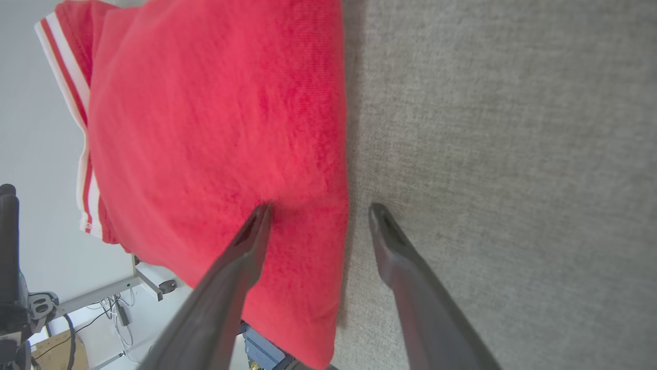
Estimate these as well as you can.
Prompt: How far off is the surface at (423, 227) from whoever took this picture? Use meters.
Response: ~0.08 meters

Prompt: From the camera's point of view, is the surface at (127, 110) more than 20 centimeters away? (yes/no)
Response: no

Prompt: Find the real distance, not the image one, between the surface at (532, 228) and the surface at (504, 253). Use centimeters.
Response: ~1 centimeter

